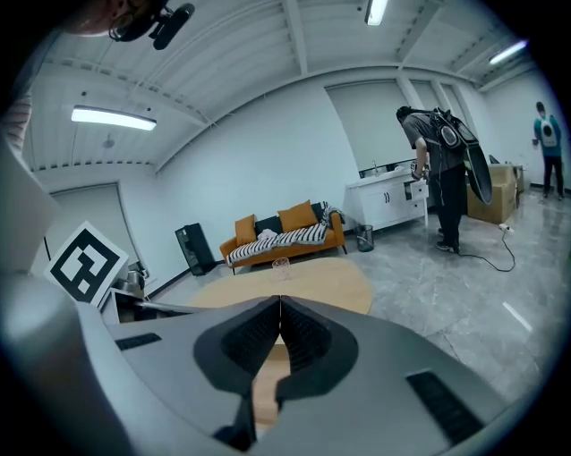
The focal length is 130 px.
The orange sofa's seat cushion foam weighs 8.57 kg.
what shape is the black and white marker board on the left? square, tilted on a corner
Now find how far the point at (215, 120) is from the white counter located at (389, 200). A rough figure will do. Close to 3.0 m.
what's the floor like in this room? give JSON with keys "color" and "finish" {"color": "grey", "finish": "shiny"}
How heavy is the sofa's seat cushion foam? 8.57 kg
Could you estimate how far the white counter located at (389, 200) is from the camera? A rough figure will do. Depth: 1.4 m.
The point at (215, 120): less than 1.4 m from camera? Nope
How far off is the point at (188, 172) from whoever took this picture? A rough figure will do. Depth: 2.3 m.
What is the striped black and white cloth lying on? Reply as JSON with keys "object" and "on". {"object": "striped cloth", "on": "sofa"}
